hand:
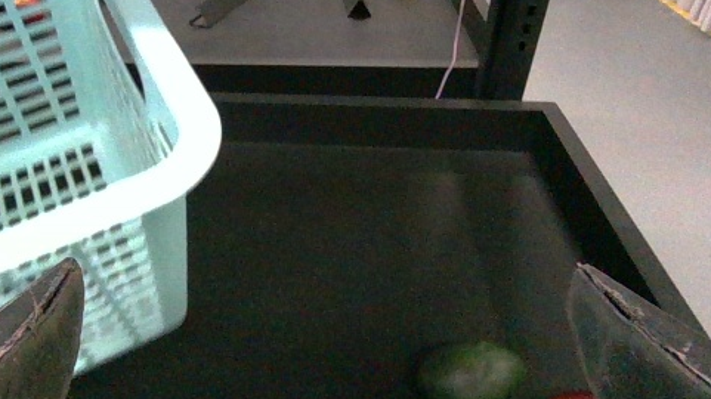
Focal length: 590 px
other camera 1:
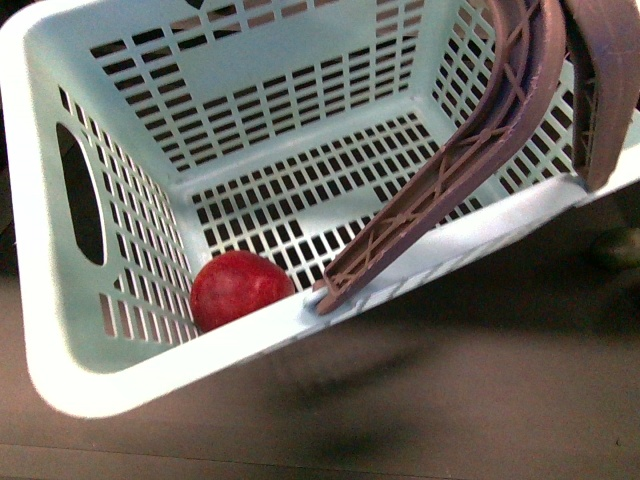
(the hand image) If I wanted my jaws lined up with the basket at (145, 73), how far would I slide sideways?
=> left 2.7 inches
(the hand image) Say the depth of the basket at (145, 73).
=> 10.8 inches
